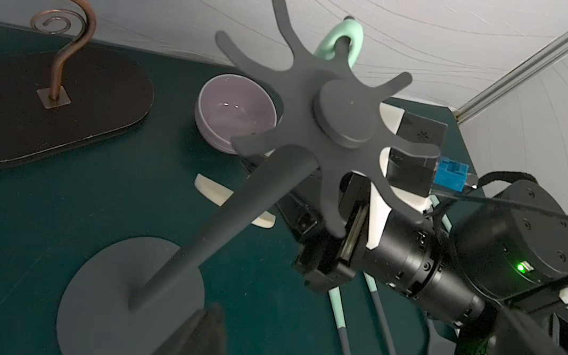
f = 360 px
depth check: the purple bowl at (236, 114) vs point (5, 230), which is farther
That's the purple bowl at (236, 114).
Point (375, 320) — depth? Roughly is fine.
Around 0.58 meters.
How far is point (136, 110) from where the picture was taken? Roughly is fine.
It's roughly 0.52 meters from the lens.
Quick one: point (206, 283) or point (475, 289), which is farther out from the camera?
I think point (206, 283).
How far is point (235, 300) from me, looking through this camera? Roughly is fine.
It's roughly 0.50 meters from the lens.
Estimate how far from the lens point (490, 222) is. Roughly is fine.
Looks like 0.20 meters.
